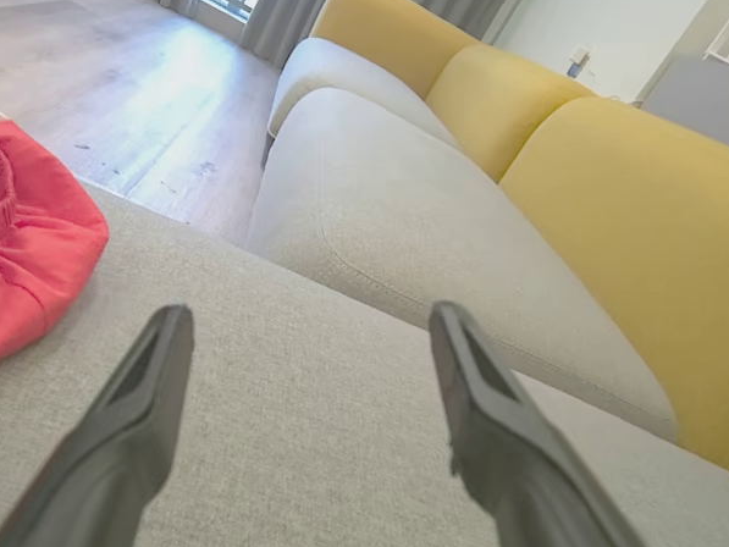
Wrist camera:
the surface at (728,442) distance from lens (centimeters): 80.1
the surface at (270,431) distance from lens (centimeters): 28.2
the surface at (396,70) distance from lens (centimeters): 279.3
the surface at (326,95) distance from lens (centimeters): 146.3
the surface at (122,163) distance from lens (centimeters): 136.6
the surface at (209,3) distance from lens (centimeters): 348.4
